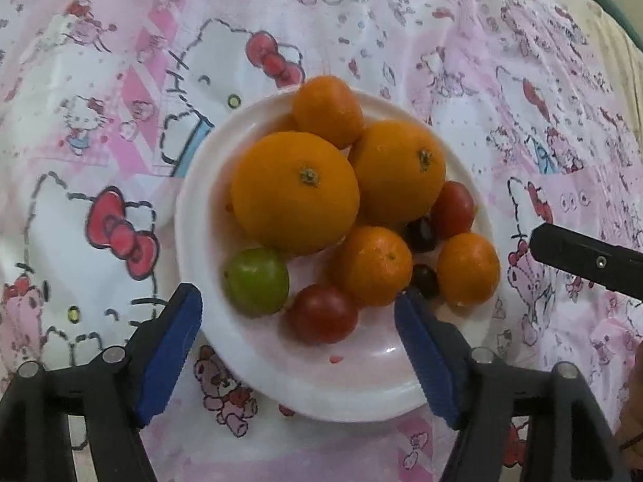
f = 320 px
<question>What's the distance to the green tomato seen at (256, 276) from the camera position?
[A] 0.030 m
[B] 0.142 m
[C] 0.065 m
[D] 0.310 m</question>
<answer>[B]</answer>
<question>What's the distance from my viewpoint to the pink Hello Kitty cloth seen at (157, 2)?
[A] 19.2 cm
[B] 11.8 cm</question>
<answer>[A]</answer>
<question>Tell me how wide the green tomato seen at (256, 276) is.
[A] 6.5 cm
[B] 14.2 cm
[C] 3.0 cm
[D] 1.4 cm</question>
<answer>[C]</answer>
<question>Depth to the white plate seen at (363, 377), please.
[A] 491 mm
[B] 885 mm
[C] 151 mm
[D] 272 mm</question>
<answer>[C]</answer>
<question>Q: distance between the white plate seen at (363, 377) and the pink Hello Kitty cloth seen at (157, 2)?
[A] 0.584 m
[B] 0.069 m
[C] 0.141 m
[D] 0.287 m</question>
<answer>[D]</answer>
